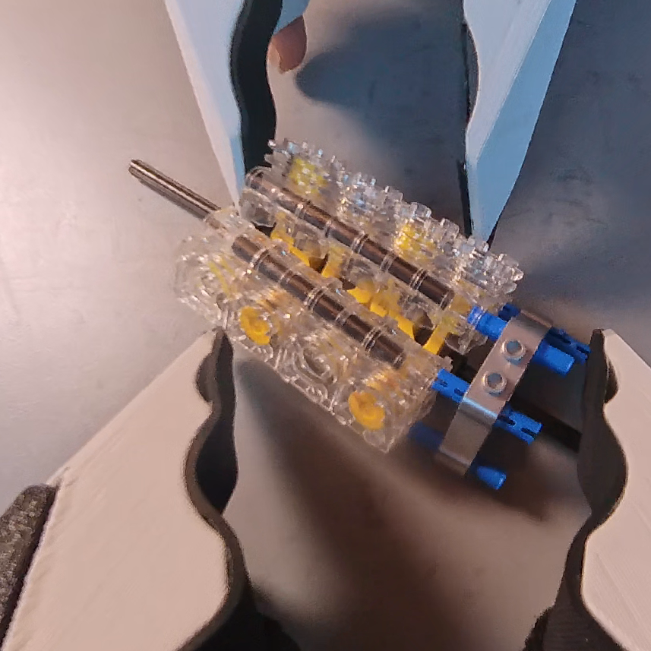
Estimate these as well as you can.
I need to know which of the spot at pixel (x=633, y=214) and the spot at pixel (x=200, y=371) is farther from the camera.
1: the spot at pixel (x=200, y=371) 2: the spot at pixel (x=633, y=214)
2

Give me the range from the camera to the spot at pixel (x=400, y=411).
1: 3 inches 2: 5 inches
2

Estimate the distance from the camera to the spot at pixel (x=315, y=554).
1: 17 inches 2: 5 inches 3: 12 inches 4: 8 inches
2

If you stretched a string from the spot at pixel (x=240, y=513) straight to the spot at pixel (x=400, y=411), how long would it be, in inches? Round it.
2 inches

